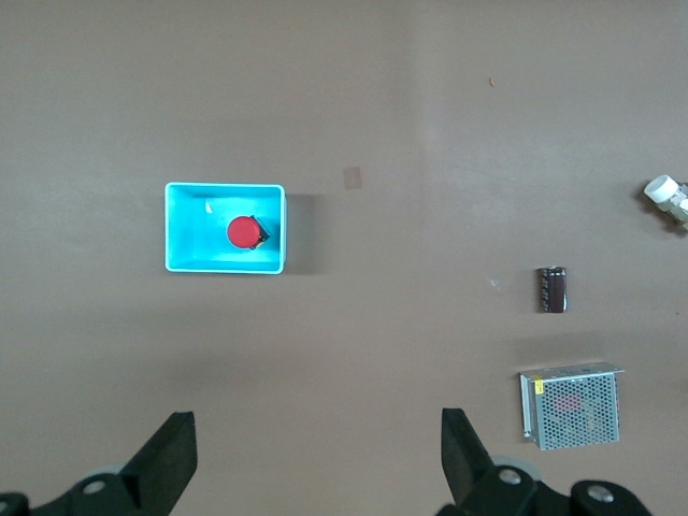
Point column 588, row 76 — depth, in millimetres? About 568 millimetres.
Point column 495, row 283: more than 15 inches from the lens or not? Yes.
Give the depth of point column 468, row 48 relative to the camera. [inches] About 22.2 inches.
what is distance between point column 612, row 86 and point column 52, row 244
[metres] About 0.806 metres.
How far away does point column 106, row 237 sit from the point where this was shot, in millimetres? About 575 millimetres.
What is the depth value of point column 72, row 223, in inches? About 22.6 inches.
